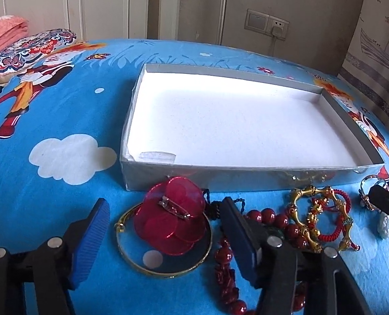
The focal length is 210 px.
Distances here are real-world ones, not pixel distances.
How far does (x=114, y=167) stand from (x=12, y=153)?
0.117m

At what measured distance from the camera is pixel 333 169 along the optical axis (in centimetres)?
15.6

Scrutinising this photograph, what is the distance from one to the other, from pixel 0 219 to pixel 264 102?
32.0 centimetres

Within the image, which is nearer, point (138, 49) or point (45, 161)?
point (45, 161)

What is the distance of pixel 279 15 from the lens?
62.8cm

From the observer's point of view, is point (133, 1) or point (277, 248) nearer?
point (277, 248)

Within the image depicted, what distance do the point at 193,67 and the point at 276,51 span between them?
674 mm

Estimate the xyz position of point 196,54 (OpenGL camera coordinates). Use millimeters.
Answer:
(9, 209, -384)

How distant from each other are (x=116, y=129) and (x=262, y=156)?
14.7 cm

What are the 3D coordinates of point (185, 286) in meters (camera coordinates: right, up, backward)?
(-0.003, -0.078, -0.108)

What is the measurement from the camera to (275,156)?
198 mm

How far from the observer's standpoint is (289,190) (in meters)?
0.173

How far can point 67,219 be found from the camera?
12.2 centimetres

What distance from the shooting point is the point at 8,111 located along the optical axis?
192 millimetres

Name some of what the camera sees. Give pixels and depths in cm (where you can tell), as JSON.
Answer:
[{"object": "gold bangle", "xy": [166, 268]}, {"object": "shallow grey box", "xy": [273, 175], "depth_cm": 15.0}, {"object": "red bead bracelet", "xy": [227, 267]}, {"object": "red flower brooch", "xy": [171, 220], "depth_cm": 11.5}]

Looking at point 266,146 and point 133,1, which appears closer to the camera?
point 266,146

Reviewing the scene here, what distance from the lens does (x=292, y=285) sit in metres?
0.053

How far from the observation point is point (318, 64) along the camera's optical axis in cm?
72.6
